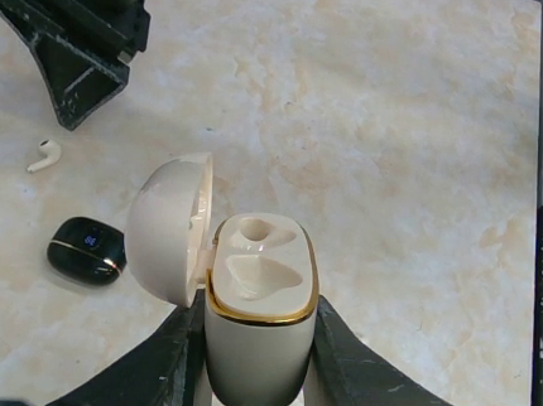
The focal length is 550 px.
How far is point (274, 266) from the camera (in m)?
0.114
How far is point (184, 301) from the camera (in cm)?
12.3
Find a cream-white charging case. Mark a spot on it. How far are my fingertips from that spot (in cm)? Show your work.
Where the fingertips would meet: at (256, 309), depth: about 14.9 cm
Cream-white charging case: at (253, 269), depth: about 11.3 cm
Ahead = object depth - fingertip depth = 11.3 - 14.9 = -3.6 cm
Right of the fingertips: about -0.1 cm
Down from the fingertips: about -1.3 cm
Straight-line distance = sqrt(ahead^2 + right^2 + down^2) = sqrt((-3.6)^2 + (-0.1)^2 + (-1.3)^2) = 3.8 cm
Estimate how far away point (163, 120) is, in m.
0.469
